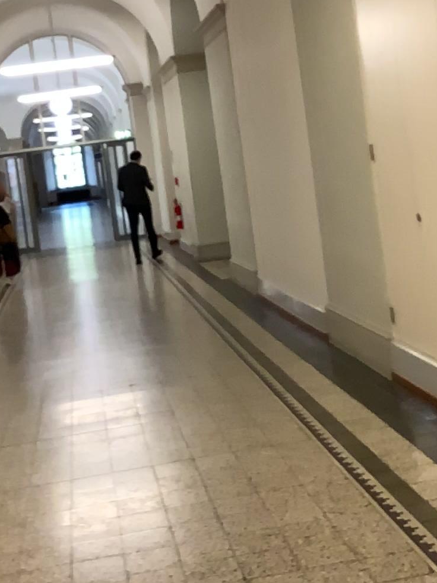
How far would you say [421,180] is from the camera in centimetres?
495

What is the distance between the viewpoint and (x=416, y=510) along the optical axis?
382cm

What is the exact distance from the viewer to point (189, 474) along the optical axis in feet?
14.9

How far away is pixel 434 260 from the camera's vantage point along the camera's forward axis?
4951mm

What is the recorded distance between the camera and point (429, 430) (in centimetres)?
475
